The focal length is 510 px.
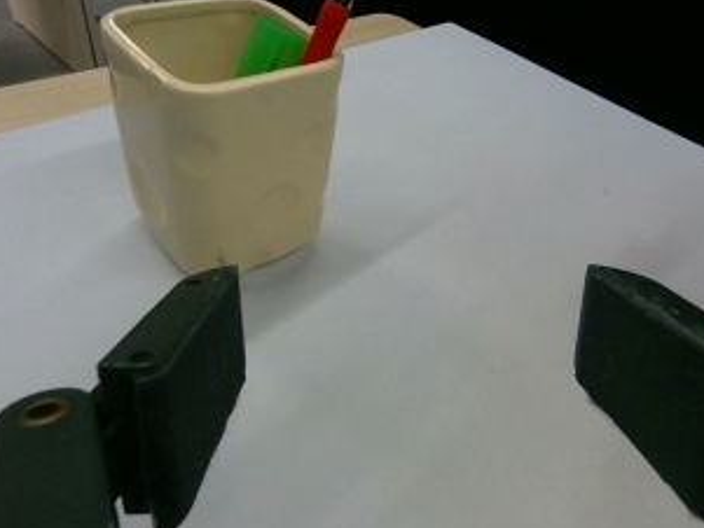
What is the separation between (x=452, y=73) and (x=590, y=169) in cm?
16.9

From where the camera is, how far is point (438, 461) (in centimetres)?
21.5

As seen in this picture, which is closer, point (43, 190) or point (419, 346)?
point (419, 346)

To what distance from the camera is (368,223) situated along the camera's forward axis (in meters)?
0.319

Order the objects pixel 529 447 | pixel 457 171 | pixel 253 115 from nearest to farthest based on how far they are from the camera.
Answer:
pixel 253 115
pixel 529 447
pixel 457 171

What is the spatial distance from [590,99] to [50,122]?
0.471 m

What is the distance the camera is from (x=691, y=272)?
33.1cm

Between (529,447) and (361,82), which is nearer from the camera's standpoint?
(529,447)

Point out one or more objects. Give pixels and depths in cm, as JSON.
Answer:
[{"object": "red pen", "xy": [328, 24], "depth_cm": 20.9}]

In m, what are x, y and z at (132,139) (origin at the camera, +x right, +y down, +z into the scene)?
(-0.099, -0.057, 0.232)

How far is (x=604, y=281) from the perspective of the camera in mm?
88

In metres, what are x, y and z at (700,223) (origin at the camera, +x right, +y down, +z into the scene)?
(0.265, -0.031, 0.373)

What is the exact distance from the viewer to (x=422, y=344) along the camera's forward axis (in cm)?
25.8

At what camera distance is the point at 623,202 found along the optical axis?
37.7cm

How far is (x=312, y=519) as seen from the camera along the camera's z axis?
0.192 meters

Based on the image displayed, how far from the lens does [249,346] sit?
0.798 feet

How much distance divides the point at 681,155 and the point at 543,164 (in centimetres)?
14.8

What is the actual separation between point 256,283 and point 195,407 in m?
0.197
